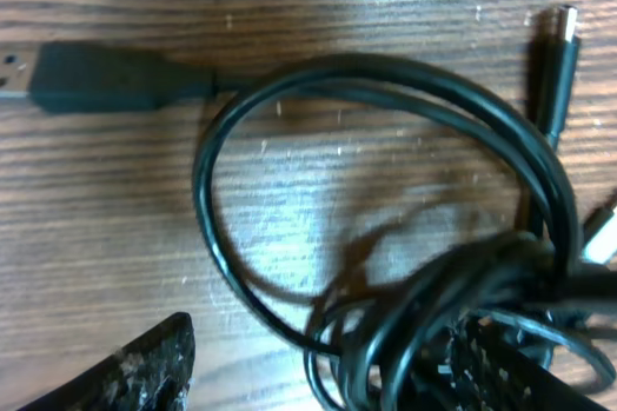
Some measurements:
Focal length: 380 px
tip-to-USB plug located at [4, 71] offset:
left 3 inches, up 2 inches and forward 1 inch
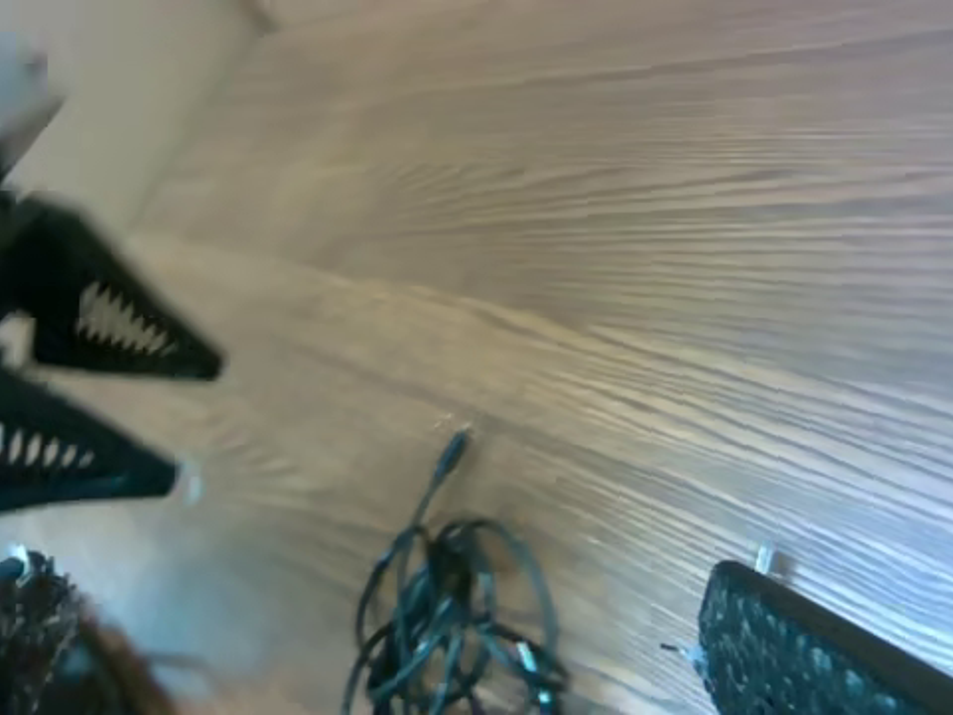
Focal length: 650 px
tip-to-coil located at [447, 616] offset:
right 1 inch, down 8 inches and forward 7 inches
